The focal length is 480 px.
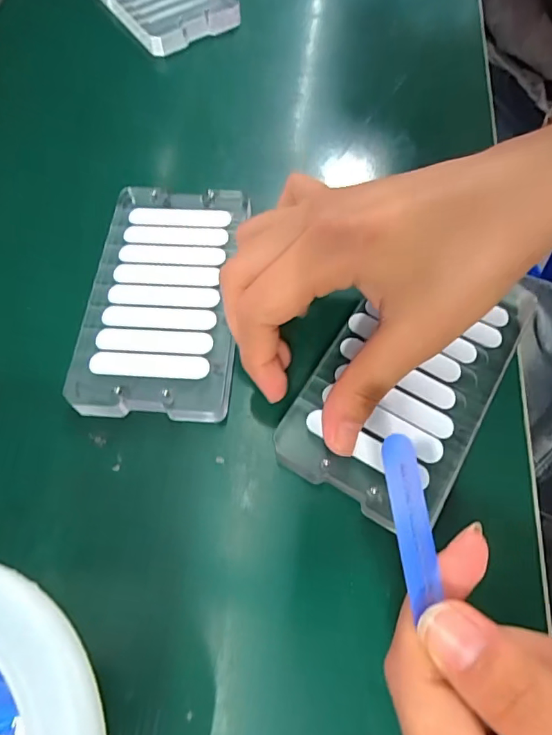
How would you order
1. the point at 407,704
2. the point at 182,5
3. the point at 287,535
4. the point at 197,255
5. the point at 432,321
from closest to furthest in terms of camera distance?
the point at 407,704 → the point at 432,321 → the point at 287,535 → the point at 197,255 → the point at 182,5

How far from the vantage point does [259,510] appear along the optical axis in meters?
0.191

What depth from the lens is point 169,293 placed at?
0.224m

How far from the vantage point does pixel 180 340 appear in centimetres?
21.3

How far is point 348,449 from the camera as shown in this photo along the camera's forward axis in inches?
7.18

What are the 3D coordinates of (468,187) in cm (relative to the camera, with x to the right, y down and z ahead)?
(6.4, -6.0, 16.0)

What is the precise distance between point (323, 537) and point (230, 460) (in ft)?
0.159

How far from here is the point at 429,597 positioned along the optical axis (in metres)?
0.122

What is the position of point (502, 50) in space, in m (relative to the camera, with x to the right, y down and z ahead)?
(0.242, -0.340, 0.514)

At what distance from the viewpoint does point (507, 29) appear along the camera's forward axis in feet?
1.614

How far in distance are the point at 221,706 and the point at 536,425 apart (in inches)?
11.53

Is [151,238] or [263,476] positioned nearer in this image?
[263,476]

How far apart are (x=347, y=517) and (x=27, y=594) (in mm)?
118

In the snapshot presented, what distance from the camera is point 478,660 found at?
0.366 ft

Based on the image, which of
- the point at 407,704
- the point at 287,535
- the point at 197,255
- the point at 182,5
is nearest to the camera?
the point at 407,704

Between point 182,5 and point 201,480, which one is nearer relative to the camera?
point 201,480

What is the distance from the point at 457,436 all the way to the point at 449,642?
9.1 centimetres

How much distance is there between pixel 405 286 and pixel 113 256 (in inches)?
5.65

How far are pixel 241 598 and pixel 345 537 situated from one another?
0.148 feet

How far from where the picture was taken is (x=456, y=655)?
114 millimetres

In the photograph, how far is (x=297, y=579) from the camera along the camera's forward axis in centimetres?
18.1

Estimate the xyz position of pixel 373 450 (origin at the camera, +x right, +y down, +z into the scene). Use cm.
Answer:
(3.8, 3.3, 18.9)

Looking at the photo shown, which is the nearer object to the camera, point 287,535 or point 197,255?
point 287,535
